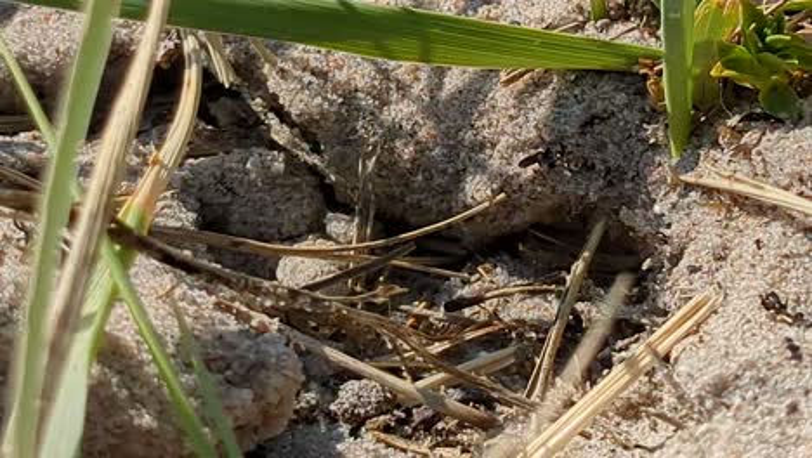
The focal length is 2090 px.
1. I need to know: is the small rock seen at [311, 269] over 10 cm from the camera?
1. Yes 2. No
1. Yes
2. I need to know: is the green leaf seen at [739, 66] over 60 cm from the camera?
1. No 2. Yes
1. No
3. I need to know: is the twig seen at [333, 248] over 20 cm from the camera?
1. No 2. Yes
2. Yes
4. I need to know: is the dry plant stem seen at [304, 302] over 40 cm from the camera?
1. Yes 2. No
2. No
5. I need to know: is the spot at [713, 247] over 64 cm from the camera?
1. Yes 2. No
2. No
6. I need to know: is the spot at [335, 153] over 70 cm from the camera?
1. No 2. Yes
1. No
